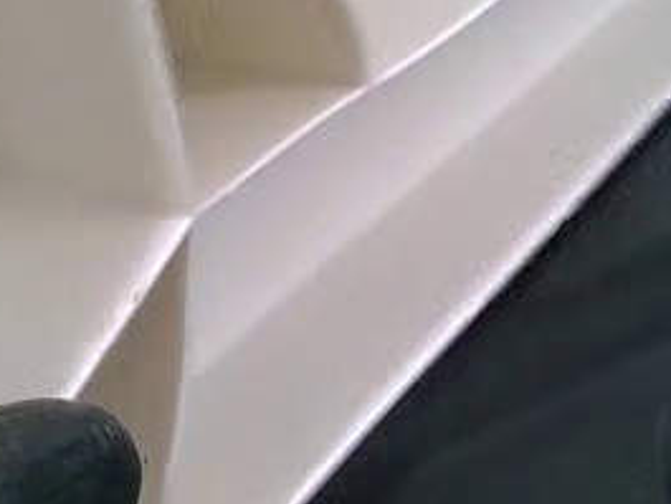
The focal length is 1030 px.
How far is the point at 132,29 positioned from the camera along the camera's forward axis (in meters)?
0.10

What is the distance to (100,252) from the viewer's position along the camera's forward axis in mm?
111

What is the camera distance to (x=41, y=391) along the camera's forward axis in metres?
0.10

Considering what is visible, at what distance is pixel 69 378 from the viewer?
10.2 cm

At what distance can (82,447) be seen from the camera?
8.7 cm

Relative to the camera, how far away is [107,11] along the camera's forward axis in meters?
0.10

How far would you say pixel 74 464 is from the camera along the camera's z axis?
0.281 ft
